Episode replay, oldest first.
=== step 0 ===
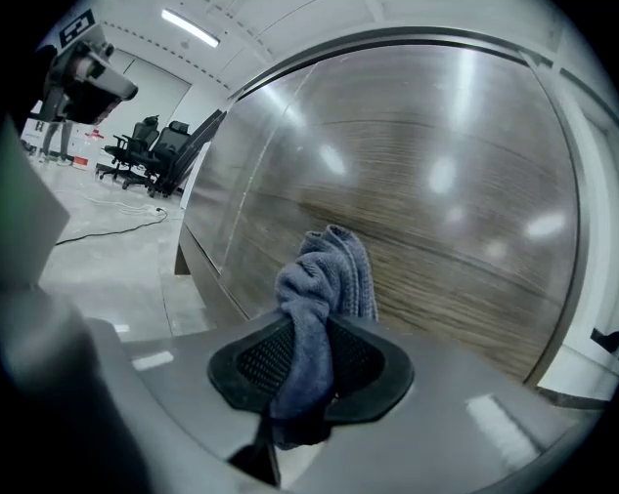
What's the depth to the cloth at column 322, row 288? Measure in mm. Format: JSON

{"answer_mm": 100}

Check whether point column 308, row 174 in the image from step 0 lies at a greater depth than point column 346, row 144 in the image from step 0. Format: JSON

{"answer": true}

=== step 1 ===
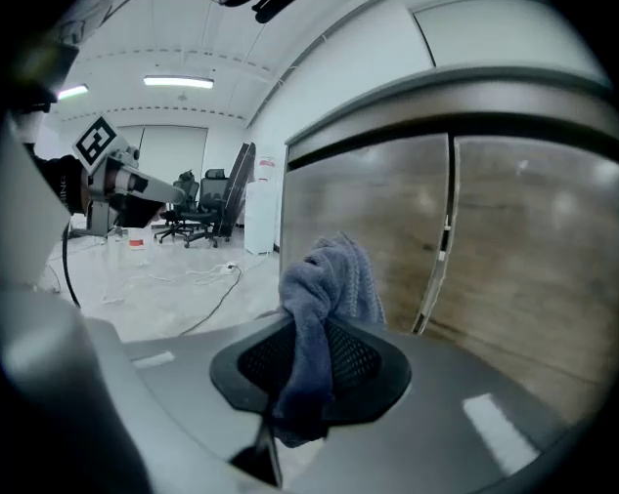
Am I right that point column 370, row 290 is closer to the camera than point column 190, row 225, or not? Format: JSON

{"answer": true}

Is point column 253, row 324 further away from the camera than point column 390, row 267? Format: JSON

{"answer": false}

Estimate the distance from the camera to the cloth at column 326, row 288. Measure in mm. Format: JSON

{"answer_mm": 101}

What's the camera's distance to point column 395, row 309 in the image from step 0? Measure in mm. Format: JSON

{"answer_mm": 85}

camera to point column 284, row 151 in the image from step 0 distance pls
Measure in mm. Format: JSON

{"answer_mm": 166}

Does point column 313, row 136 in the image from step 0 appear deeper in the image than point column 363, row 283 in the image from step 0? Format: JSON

{"answer": true}

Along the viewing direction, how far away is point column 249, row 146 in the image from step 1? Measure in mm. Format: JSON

{"answer_mm": 2092}

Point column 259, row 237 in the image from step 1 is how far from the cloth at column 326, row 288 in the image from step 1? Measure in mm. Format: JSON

{"answer_mm": 1647}

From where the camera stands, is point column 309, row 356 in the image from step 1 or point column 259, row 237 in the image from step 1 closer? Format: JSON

{"answer": "point column 309, row 356 in the image from step 1"}

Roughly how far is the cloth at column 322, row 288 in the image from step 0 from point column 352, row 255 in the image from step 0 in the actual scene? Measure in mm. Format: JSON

{"answer_mm": 34}

